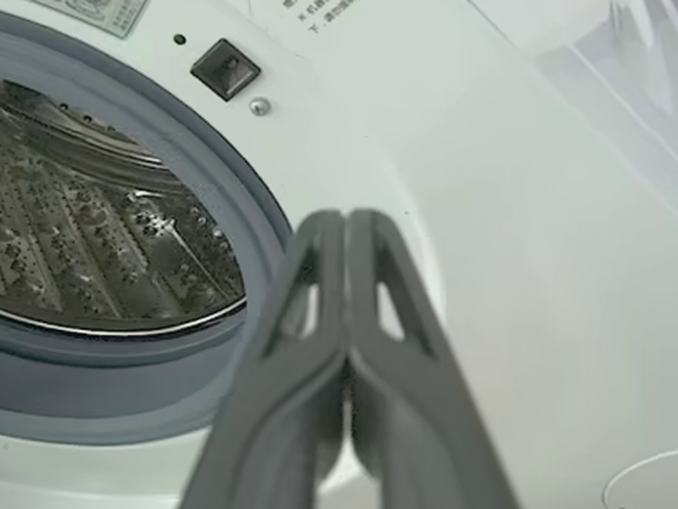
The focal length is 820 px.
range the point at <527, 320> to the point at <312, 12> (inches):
7.8
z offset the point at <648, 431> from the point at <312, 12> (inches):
7.2
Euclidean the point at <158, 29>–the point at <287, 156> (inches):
3.2
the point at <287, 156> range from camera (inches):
14.7
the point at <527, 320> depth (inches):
16.2
